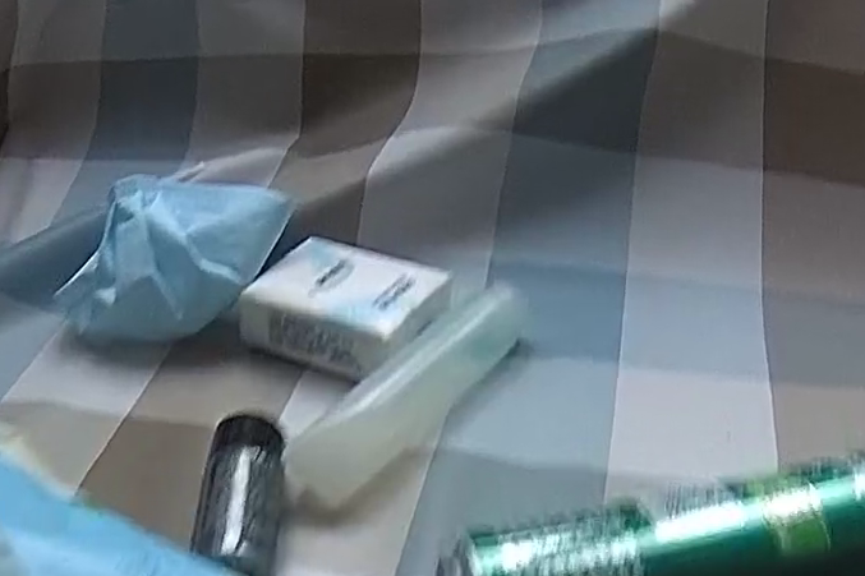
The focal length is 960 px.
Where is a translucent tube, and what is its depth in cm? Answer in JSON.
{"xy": [408, 390], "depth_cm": 34.3}
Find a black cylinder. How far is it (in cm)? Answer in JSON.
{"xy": [242, 494], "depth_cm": 29.9}
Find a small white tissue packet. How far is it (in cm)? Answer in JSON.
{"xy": [346, 307], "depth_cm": 36.9}
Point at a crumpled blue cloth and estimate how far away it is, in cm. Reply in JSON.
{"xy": [173, 256], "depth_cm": 38.7}
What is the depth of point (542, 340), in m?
0.387
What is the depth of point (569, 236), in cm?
42.3
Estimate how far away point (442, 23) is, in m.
0.458
